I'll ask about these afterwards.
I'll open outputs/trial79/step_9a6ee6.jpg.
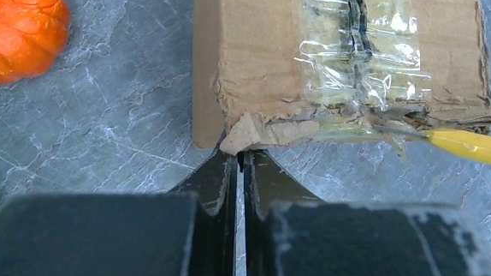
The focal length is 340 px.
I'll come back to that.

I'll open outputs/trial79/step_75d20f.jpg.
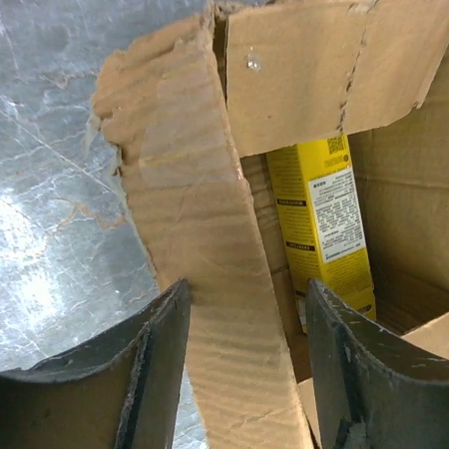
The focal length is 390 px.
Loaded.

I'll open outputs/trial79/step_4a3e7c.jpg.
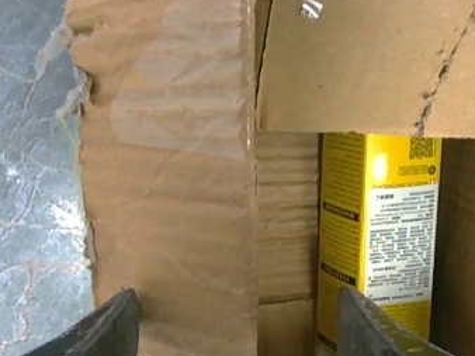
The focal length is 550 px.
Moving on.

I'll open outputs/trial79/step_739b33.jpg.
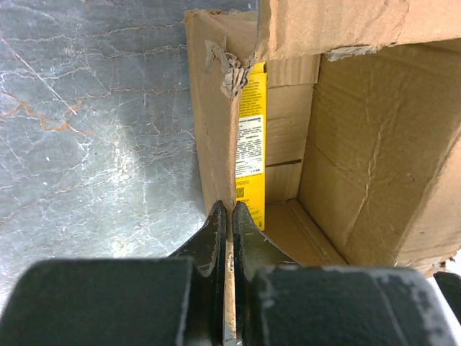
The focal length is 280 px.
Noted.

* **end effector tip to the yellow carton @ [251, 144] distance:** 4 inches.
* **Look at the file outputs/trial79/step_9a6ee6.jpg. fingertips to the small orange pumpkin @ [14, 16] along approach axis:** 3 inches.
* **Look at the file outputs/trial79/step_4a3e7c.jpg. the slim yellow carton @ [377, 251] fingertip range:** 4 inches.
